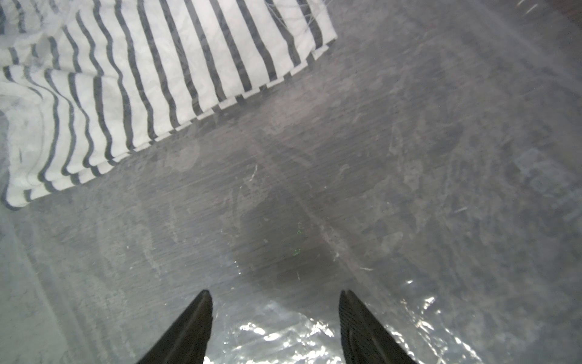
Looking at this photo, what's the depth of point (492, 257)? 0.106 m
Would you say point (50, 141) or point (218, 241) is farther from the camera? Point (50, 141)
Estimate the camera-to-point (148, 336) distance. 0.137 m
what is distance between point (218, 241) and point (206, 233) 0.010 m
